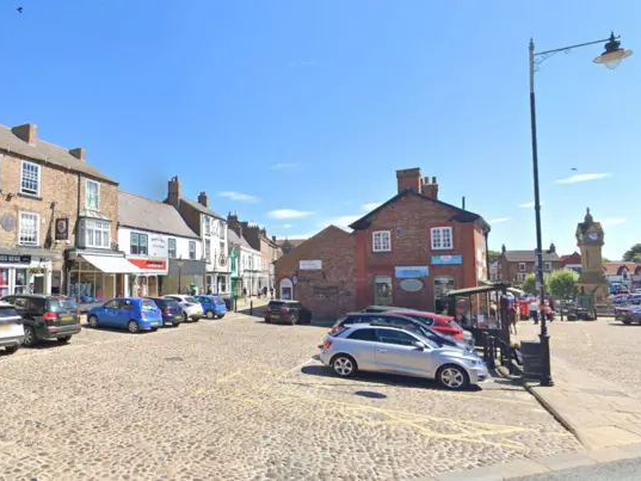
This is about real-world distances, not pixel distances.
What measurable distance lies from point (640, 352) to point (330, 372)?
13412 millimetres

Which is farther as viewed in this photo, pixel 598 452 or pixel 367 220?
pixel 367 220

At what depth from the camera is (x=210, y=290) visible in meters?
43.4

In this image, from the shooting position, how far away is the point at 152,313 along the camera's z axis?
19579 millimetres

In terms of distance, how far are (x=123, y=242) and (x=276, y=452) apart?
28.8 m

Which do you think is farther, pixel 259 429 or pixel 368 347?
pixel 368 347

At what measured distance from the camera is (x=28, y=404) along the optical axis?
7.94 m

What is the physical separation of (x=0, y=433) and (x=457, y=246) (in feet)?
83.4

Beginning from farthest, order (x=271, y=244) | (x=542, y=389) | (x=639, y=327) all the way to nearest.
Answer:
(x=271, y=244) > (x=639, y=327) > (x=542, y=389)

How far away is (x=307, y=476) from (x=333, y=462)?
59 centimetres

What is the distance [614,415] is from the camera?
8194mm

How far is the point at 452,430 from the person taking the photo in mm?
7204

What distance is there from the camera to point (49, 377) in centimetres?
1000

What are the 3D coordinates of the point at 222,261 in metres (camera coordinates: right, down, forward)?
(-10.64, 2.36, 45.84)

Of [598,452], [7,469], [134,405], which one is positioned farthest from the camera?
[134,405]

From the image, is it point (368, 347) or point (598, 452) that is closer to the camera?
point (598, 452)

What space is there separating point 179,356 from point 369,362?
6.26m

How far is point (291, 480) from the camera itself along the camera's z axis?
517 cm

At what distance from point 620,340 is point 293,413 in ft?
64.6

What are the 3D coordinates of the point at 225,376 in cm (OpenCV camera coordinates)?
(-244, 348, 1077)

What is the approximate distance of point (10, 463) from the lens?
17.7ft

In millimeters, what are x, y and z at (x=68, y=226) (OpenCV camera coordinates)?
(-15153, -853, 25555)

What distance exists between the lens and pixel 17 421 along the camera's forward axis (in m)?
6.96
